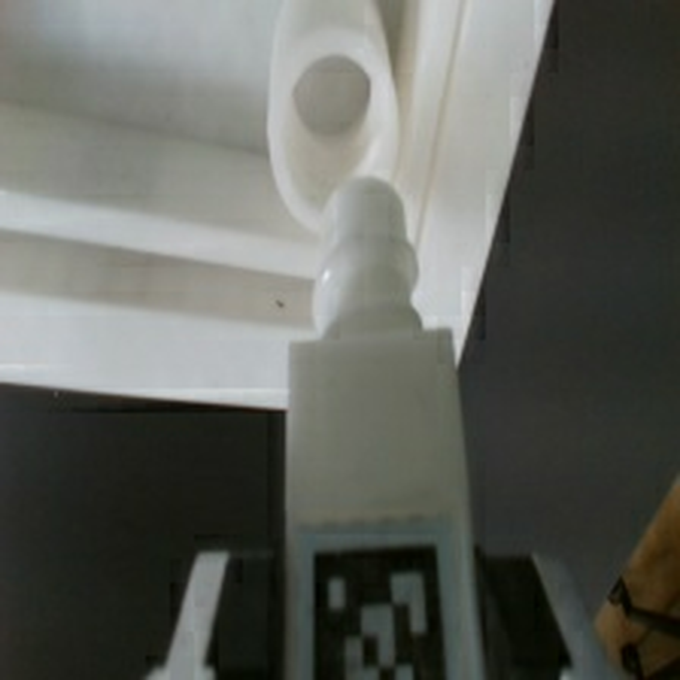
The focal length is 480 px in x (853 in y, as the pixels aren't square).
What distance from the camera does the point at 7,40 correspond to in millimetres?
130

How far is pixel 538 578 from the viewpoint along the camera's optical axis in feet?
0.26

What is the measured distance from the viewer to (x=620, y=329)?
0.19 m

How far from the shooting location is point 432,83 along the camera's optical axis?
11.9 cm

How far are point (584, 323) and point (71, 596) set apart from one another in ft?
0.80

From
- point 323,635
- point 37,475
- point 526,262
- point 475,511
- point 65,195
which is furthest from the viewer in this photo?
point 475,511

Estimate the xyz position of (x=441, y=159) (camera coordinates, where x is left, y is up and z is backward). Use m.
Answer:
(-0.026, 0.026, -0.127)

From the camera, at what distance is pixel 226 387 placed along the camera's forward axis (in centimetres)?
14.8

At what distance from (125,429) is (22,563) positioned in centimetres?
7.6

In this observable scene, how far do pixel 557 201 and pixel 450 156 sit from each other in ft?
0.20

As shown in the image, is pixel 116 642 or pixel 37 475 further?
pixel 116 642

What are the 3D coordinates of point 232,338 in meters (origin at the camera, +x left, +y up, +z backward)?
(0.033, -0.001, -0.141)

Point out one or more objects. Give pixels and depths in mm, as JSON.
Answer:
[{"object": "leg", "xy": [371, 456], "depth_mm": 77}, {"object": "round socket", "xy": [329, 98], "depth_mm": 141}]

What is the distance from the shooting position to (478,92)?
0.12m

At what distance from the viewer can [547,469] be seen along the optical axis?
22.4 centimetres

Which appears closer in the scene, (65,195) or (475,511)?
(65,195)

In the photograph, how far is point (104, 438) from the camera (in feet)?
0.64

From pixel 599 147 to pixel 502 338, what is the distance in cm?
5.2
